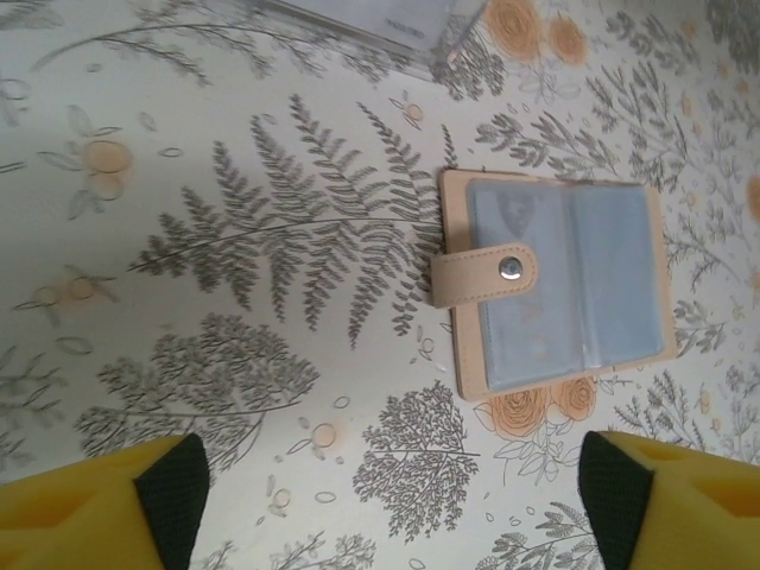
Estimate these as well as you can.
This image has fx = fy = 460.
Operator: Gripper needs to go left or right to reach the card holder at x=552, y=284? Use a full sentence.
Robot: Compared with the jaws, the card holder at x=552, y=284 is off to the right.
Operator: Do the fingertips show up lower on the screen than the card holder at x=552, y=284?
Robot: Yes.
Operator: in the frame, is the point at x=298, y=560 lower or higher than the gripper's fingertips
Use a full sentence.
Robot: In the frame, the point at x=298, y=560 appears lower than the gripper's fingertips.
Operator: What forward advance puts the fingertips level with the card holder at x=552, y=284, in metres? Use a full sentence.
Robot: The remaining forward travel before the fingers are even with the card holder at x=552, y=284 is 0.137 m.
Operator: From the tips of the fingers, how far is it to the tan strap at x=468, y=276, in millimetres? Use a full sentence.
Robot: The straight-line distance between the gripper tips and the tan strap at x=468, y=276 is 107 mm.
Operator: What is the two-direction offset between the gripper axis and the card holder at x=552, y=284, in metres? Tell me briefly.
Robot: You'd move 0.081 m right and 0.028 m down.
